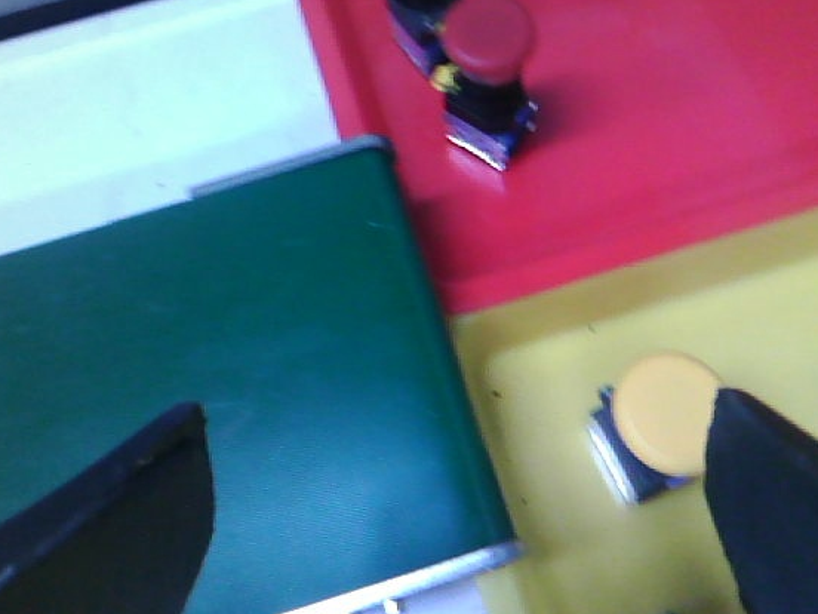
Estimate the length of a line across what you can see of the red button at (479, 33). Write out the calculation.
Physical size ~ 3.7 cm
Edges: (447, 19), (528, 54)
Size in the image = sqrt((528 - 447)**2 + (54 - 19)**2) = 88 px
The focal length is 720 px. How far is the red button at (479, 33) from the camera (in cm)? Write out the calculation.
Distance = focal length * physical size / size in the image = 720 * 3.7 / 88 = 30.3 cm
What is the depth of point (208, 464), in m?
0.113
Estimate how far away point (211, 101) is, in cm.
39.6
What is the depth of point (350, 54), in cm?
38.9
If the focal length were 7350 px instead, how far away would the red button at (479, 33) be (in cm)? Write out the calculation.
Distance = focal length * physical size / size in the image = 7350 * 3.7 / 88 = 309.0 cm
